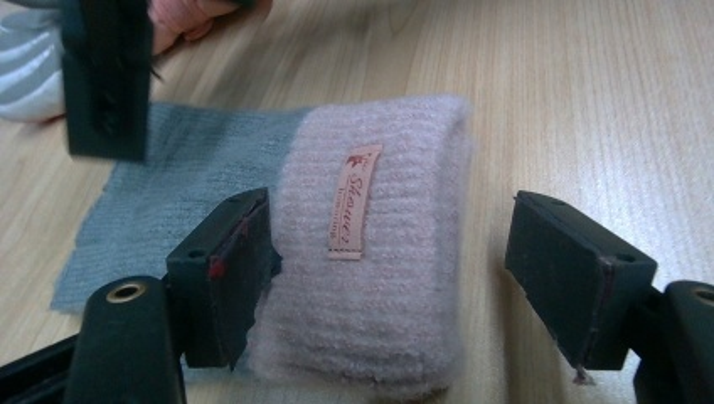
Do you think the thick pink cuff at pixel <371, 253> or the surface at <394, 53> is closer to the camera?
The thick pink cuff at pixel <371, 253>.
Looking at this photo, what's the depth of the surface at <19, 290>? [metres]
Approx. 0.164 m.
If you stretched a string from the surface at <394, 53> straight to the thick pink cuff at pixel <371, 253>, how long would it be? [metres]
Approx. 0.114 m.
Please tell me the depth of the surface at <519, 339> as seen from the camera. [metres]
Approx. 0.098 m.
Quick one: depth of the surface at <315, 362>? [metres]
Approx. 0.085 m.
